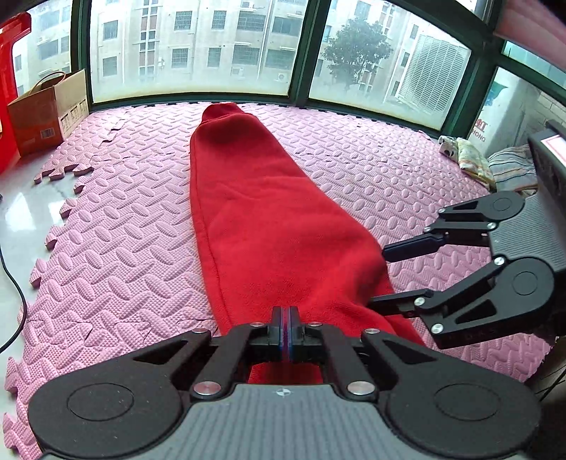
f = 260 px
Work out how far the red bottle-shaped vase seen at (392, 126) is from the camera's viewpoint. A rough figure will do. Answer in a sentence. There isn't a red bottle-shaped vase in this view.
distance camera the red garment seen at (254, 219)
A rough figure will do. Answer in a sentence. The camera is 249 mm from the red garment seen at (254, 219).
